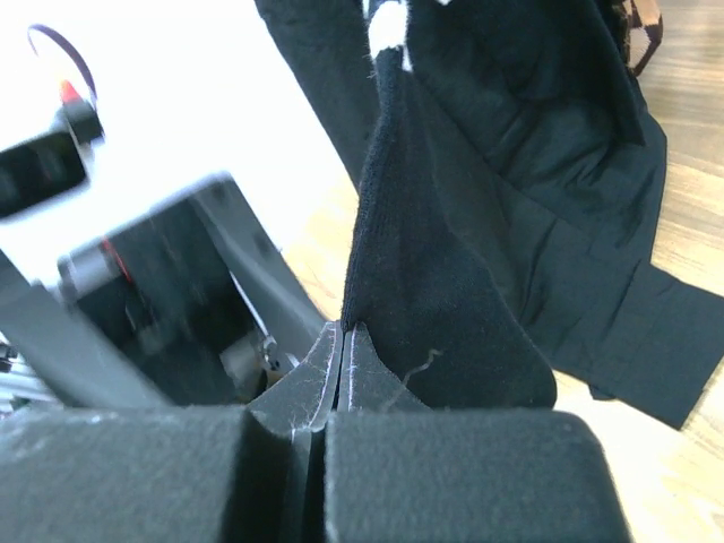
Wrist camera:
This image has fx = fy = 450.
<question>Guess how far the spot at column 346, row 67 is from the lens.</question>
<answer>24.4 centimetres</answer>
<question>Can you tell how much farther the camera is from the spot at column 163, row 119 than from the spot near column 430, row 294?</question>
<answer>49.3 centimetres</answer>
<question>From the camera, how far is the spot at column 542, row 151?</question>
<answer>43.7 centimetres</answer>
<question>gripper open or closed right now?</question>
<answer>Closed, pinching fabric.</answer>
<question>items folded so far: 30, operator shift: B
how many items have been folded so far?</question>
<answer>30 items have been folded so far.</answer>
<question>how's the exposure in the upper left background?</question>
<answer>It's very bright and washed out to white.</answer>
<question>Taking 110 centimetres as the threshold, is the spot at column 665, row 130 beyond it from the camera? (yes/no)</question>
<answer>No</answer>
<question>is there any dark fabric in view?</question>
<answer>Yes, there is.</answer>
